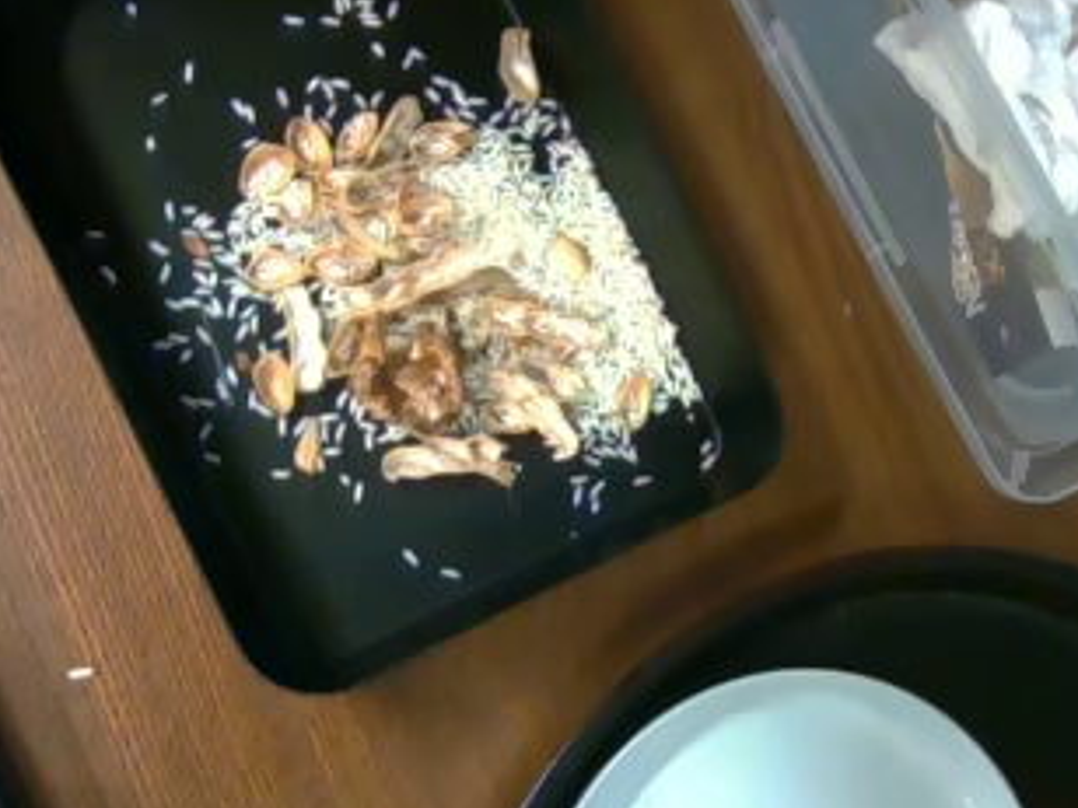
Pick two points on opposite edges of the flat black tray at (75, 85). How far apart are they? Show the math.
Physical size ≈ 20.3 cm
Edge pixels: (79, 314), (613, 52)
Size in the image = √((613 - 79)² + (314 - 52)²) = 595 px
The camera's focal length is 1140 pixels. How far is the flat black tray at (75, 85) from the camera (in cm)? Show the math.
Distance from the camera = focal length · physical size / size in the image = 1140 · 20.3 / 595 = 38.9 cm
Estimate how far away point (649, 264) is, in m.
0.413
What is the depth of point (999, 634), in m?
0.432
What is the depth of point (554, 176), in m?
0.405
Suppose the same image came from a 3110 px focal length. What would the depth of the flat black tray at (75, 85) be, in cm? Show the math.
Distance from the camera = focal length · physical size / size in the image = 3110 · 20.3 / 595 = 106.1 cm
